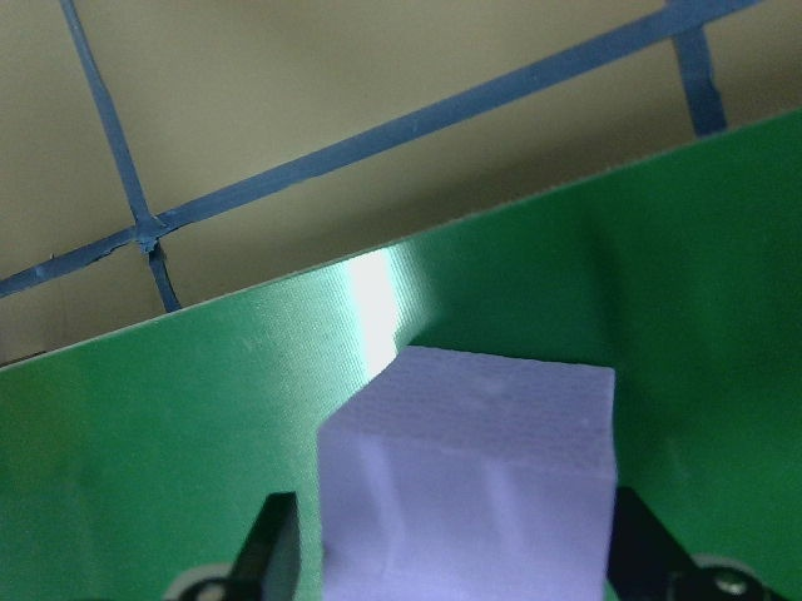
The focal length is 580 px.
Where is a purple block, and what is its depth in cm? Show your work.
Position in the image: (471, 476)
Edges: (318, 473), (617, 473)
Span in pixels = 617 - 318 = 299 px
Real span ≈ 6.6 cm
Distance from the camera = focal length · real span / span in pixels = 580 · 6.6 / 299 = 12.8 cm
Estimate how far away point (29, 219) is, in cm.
30.9
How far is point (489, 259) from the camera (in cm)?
16.3
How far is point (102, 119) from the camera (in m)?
0.281
